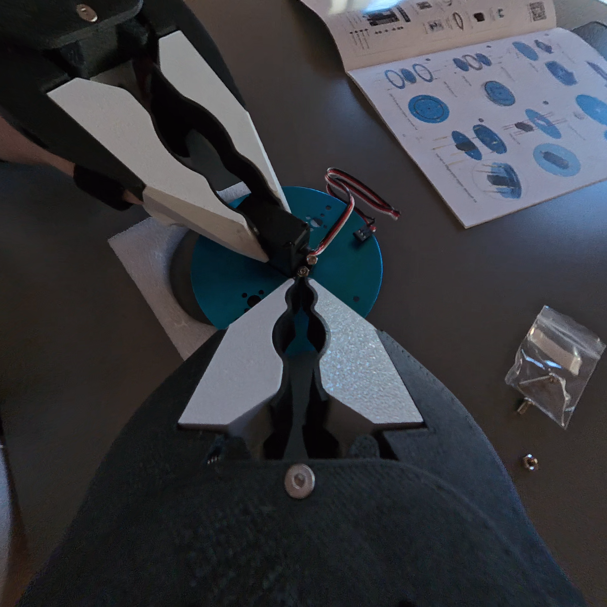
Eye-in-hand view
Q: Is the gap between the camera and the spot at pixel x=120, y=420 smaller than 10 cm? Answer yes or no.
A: No
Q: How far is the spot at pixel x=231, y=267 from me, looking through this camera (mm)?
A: Approx. 158 mm
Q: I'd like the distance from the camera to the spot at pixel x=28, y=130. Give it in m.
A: Approx. 0.091 m
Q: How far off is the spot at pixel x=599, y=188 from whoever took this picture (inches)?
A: Approx. 8.4 in
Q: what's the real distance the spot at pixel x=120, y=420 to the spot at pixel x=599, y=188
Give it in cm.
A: Approx. 39.1 cm
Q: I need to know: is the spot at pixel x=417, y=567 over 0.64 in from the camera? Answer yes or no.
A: Yes
